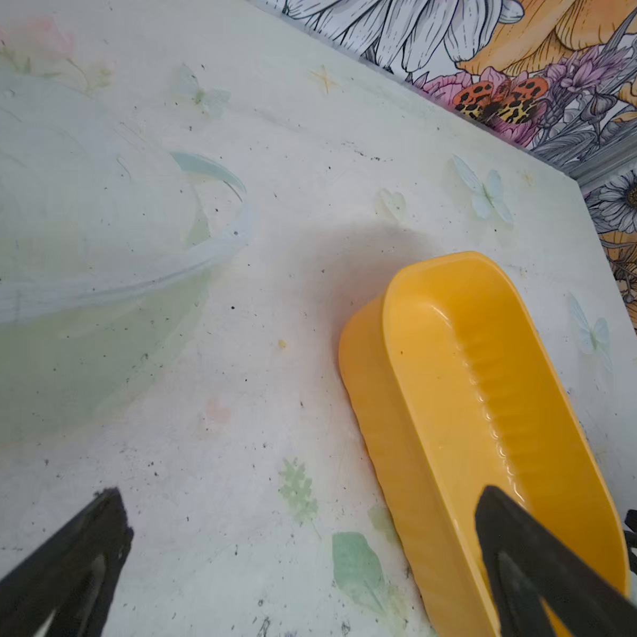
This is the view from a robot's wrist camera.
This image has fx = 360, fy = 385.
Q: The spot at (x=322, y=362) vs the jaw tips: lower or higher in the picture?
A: higher
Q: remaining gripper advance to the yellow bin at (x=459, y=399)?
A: 18.6 centimetres
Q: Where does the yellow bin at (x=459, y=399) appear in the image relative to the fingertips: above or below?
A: above
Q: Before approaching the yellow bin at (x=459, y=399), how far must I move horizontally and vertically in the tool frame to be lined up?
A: 14.0 centimetres to the right / 12.1 centimetres down
